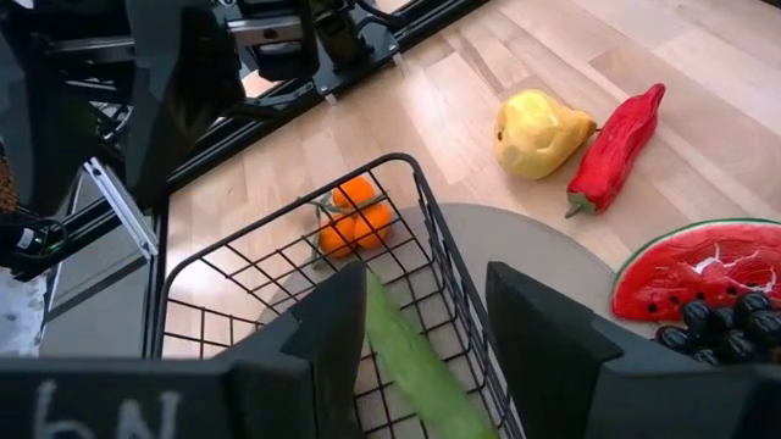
[request] Measured only along the gripper's pointing direction, how far away from the fingertips is the chili in cm? Number only.
[reply] 24.1
[request] Looking at the image, how far left or right of the fingertips is the cucumber in cm? Number only. Use signs: + is left.
[reply] -2.4
[request] How far off are the gripper fingertips from the watermelon slice at (712, 262) in cm? Number only.
[reply] 25.6
[request] Is the cucumber still farther away than 26 centimeters along the line the tool tip is pointing? Answer yes or no.
[reply] no
[request] wrist cam: the cucumber above or below the jaws' center line, how far
Use cm. Number only. Count up as positive.
[reply] -17.3
